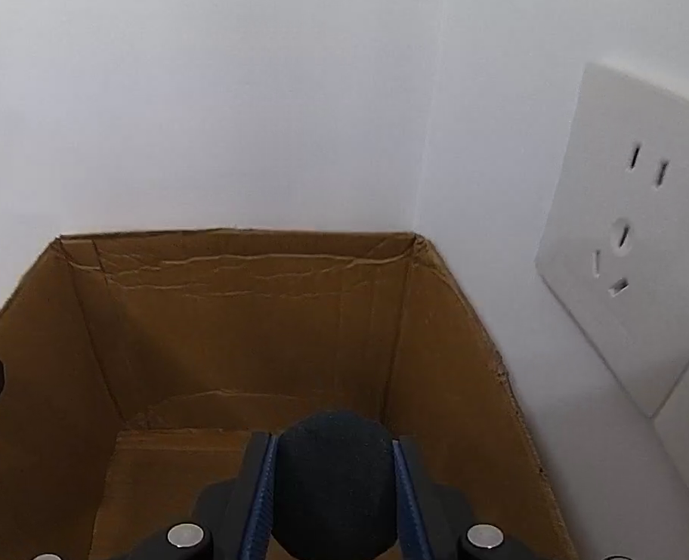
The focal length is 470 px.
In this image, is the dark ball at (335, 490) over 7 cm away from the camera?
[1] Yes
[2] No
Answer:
1
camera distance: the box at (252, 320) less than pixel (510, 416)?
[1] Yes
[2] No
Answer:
2
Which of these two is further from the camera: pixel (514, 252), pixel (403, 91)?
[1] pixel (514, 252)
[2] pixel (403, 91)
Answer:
2
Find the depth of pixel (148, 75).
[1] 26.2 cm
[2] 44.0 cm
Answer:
1
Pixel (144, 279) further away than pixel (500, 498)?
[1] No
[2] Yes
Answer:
2
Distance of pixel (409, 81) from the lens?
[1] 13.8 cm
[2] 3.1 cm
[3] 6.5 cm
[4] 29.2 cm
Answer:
4
